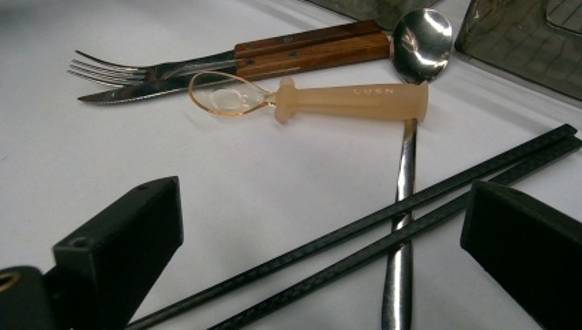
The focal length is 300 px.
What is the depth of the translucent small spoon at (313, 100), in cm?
17.5
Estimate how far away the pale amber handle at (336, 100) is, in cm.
15.3
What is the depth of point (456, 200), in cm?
12.8
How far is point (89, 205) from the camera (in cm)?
14.7
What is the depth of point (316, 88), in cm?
16.2
